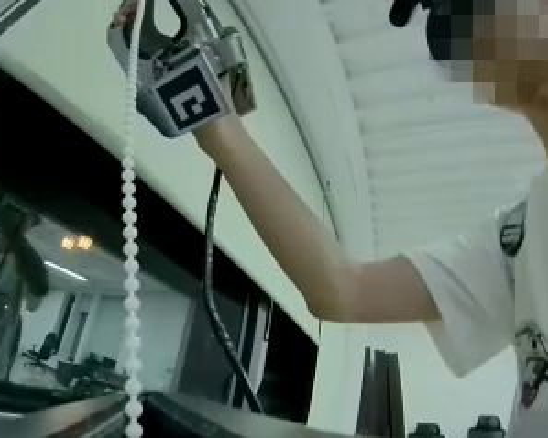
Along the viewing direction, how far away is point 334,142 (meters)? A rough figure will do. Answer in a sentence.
Seen from the camera, point 334,142 lies at a depth of 1.66 meters.
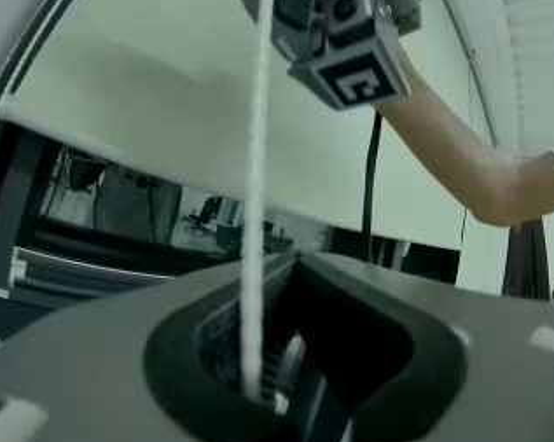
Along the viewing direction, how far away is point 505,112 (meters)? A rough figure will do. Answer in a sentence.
Seen from the camera, point 505,112 lies at a depth of 1.76 meters.
